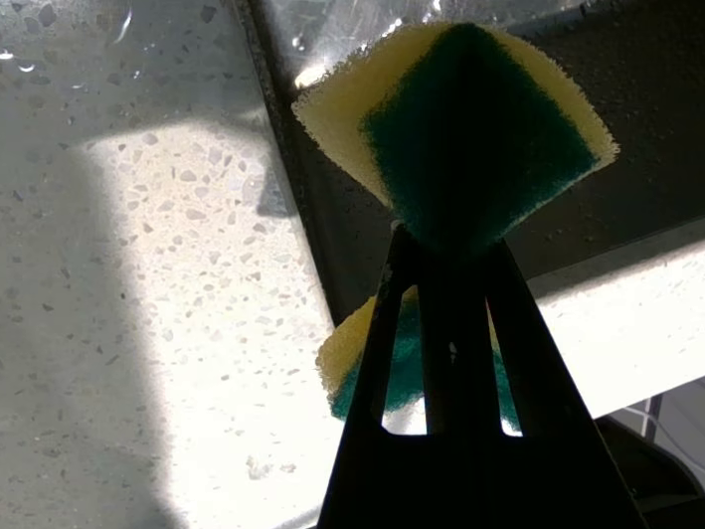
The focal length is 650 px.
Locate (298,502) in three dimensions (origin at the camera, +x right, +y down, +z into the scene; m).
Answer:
(-0.024, 0.108, 0.294)

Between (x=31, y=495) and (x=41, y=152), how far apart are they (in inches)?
5.64

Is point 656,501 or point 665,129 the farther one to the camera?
point 656,501

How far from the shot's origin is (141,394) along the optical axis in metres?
0.229

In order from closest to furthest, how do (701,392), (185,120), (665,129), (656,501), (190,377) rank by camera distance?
(185,120)
(190,377)
(665,129)
(656,501)
(701,392)

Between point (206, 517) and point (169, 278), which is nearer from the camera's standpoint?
point (169, 278)

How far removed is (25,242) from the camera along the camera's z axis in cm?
18.4

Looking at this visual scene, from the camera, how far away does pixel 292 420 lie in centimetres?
25.7

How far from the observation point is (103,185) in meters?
0.179

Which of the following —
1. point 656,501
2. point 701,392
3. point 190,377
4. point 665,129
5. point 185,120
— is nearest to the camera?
point 185,120

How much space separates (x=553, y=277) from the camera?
263mm

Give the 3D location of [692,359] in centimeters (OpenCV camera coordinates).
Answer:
(16.9, 4.7, 31.0)

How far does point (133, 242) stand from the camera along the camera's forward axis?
0.192 m

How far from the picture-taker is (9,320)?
197 millimetres

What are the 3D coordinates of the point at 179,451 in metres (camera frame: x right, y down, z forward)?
(-0.066, 0.072, 0.252)

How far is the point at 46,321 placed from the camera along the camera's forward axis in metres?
0.201

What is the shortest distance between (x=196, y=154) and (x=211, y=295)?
0.051m

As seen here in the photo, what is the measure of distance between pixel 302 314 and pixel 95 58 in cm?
10.4

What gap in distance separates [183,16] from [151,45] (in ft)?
0.035

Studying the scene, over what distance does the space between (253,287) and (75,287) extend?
0.172ft

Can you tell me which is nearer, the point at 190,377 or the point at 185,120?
the point at 185,120

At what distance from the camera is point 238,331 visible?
0.222m
